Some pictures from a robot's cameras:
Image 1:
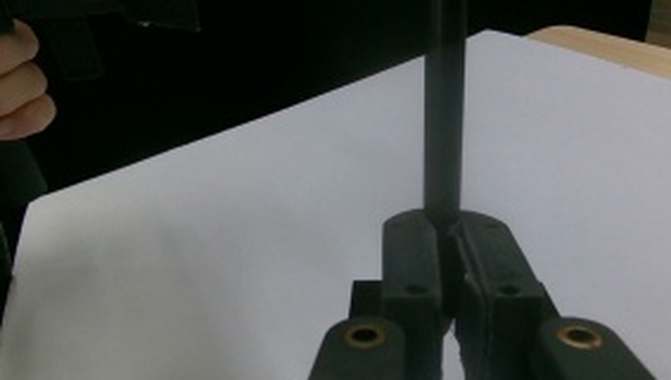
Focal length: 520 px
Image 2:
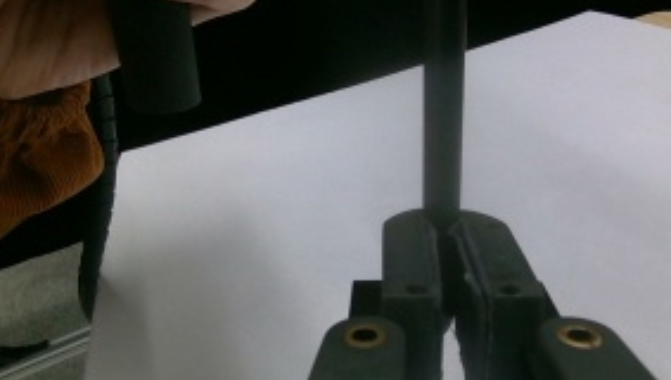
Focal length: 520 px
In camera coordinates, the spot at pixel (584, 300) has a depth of 0.221m.
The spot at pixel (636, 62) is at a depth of 0.406m.
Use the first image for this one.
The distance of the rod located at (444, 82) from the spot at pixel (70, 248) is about 0.388m.
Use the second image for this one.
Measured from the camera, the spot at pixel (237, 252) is 0.317m away.
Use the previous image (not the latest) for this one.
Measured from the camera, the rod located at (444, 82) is 0.080m away.
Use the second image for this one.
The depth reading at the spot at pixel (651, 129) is 0.321m.
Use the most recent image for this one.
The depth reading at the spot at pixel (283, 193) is 0.362m.
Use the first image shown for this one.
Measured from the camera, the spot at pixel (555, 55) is 0.473m away.
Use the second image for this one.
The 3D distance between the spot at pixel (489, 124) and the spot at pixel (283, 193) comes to 0.159m.
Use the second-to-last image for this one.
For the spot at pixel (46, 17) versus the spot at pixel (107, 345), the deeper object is the spot at pixel (107, 345).
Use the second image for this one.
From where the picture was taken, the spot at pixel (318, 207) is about 0.337m away.
